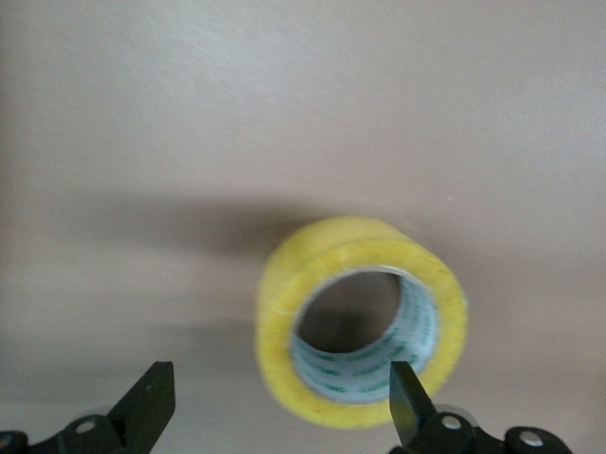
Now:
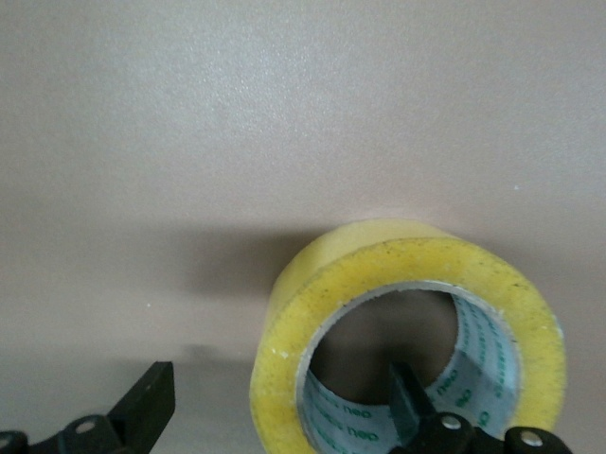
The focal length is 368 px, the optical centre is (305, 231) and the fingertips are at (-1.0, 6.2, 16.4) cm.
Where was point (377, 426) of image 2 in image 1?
[338, 366]
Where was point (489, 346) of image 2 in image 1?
[419, 311]
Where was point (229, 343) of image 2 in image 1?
[232, 298]
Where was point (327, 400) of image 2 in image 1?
[305, 348]
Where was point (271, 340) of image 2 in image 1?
[274, 302]
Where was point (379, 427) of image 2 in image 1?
[339, 367]
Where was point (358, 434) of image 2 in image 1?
[325, 371]
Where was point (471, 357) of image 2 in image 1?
[407, 319]
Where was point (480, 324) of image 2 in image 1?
[415, 296]
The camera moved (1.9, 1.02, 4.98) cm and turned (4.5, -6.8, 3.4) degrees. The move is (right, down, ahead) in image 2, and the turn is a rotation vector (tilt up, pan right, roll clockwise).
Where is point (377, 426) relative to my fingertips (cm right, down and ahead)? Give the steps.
Match in image 1: (338, 366)
Lens distortion: small
With the camera's turn undone = (338, 366) rotated by (-4.5, 6.8, -3.4) degrees = (394, 399)
Parallax in y = 399 - 426 = -27 px
Pixels from centre = 399 - 231 = 168 px
Depth = (focal length · move down - pixels from centre · move ahead) / parallax = (368 · 1.02 - 168 · 4.98) / (-27) = (375.36 - 836.64) / (-27) = -461.28 / (-27) = 17.1 cm
Right of the camera = (x - centre x) · depth / focal length = (377 - 305) · 17.1 / 368 = 3.3 cm
Down from the camera = (y - centre y) · depth / focal length = (426 - 231) · 17.1 / 368 = 9.1 cm
Offset = (right, down, depth) - fingertips = (3.3, 9.1, 17.1) - (-1.0, 6.2, 16.4) = (4.3, 2.9, 0.7) cm
Would closing now pinch that exact spot? no
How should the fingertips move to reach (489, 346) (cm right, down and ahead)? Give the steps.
Match in image 1: (419, 311)
Lens distortion: small
With the camera's turn undone = (419, 311) rotated by (-4.5, 6.8, -3.4) degrees = (478, 338)
Parallax in x = 478 - 489 = -11 px
Pixels from centre = 478 - 305 = 173 px
Depth = (focal length · move right - pixels from centre · move ahead) / parallax = (368 · 1.9 - 173 · 4.98) / (-11) = (699.2 - 861.54) / (-11) = -162.34 / (-11) = 14.8 cm
Right of the camera = (x - centre x) · depth / focal length = (489 - 305) · 14.8 / 368 = 7.4 cm
Down from the camera = (y - centre y) · depth / focal length = (346 - 231) · 14.8 / 368 = 4.6 cm
Offset = (right, down, depth) - fingertips = (7.4, 4.6, 14.8) - (-1.0, 6.2, 16.4) = (8.4, -1.6, -1.6) cm
Would closing now pinch that exact spot? no
